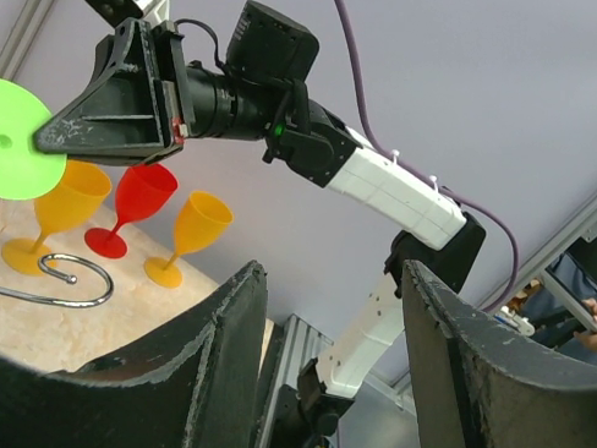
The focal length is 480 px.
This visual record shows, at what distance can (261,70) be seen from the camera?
0.41 metres

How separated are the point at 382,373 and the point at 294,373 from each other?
26.8 cm

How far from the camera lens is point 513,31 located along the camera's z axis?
0.77 m

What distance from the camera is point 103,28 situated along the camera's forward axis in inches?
34.47

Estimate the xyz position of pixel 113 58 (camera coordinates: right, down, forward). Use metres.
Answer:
(-0.133, -0.120, 0.349)

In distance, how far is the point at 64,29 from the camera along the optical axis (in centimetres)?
88.4

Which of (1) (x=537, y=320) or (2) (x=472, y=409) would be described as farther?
(1) (x=537, y=320)

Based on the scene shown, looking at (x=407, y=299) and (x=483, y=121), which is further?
(x=483, y=121)

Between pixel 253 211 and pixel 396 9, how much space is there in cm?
46.1

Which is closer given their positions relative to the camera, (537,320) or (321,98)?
(321,98)

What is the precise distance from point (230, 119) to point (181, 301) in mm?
535

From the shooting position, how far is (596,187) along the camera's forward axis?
33.78 inches

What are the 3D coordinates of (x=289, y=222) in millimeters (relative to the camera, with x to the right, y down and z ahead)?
(-17, -4, 974)

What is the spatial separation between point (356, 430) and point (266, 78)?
73.2 cm

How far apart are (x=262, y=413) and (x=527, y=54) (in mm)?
751

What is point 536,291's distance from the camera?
1511 mm

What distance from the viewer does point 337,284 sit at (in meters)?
1.02

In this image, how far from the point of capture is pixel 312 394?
2.299ft

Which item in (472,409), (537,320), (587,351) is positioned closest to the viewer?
(472,409)

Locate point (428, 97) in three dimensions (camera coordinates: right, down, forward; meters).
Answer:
(0.232, -0.225, 0.830)

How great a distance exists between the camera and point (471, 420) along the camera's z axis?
7.1 cm

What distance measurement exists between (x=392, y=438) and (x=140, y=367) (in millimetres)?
997

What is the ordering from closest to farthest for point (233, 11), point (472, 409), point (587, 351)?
point (472, 409), point (233, 11), point (587, 351)
